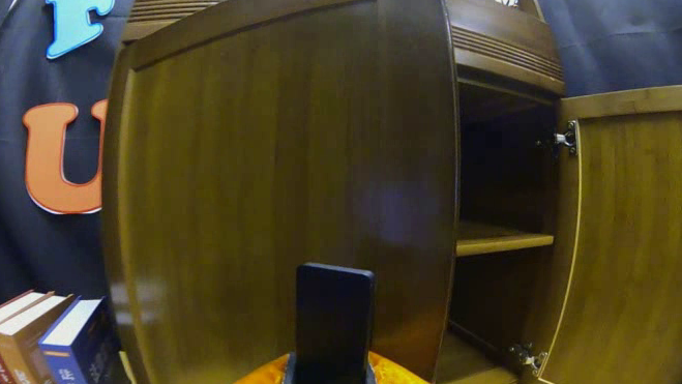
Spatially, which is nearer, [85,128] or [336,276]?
[336,276]

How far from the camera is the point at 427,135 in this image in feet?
0.441

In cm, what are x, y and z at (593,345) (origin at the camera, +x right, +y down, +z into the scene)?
(35.1, 23.0, 30.8)

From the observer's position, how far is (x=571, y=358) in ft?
1.095

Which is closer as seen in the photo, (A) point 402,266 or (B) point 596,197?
(A) point 402,266

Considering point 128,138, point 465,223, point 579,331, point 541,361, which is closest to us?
point 128,138

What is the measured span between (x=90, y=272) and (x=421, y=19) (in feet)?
2.733

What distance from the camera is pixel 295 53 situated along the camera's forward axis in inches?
6.35

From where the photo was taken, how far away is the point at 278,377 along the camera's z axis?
10.9 centimetres

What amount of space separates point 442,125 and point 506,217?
46.0 centimetres

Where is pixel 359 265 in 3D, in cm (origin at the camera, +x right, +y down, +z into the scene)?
(0.9, 3.8, 14.6)

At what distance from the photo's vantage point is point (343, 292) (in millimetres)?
115

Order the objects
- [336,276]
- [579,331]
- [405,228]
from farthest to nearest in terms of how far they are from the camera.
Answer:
[579,331], [405,228], [336,276]

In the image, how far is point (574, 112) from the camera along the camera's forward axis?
366 millimetres

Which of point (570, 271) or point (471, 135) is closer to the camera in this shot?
point (570, 271)

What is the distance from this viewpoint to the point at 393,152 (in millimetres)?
142

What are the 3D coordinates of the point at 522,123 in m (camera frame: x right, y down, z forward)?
(0.294, -0.129, 0.472)

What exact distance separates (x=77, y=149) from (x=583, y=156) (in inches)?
38.01

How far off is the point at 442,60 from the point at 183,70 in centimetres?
16.8

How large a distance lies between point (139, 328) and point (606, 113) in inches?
23.27

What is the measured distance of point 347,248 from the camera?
149mm

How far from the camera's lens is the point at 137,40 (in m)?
0.219

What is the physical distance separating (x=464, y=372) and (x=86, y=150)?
93.0cm
